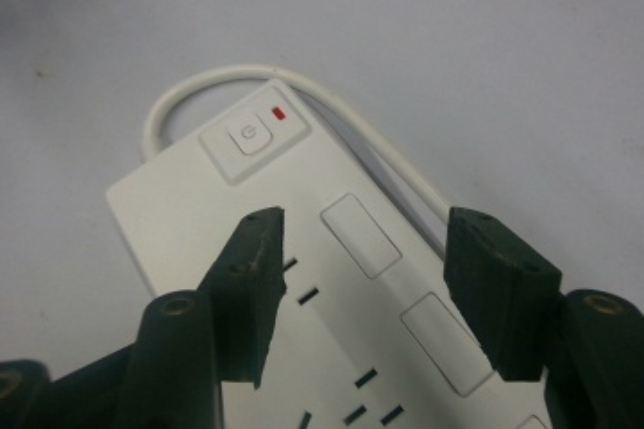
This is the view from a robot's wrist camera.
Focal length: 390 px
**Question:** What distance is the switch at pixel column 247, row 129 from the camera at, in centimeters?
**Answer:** 14.7 centimeters

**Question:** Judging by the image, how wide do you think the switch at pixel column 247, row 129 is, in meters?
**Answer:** 0.013 meters

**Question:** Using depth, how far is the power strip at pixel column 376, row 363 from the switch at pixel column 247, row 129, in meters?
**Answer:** 0.094 meters

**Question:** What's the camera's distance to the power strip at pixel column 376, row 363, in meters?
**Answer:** 0.117 meters

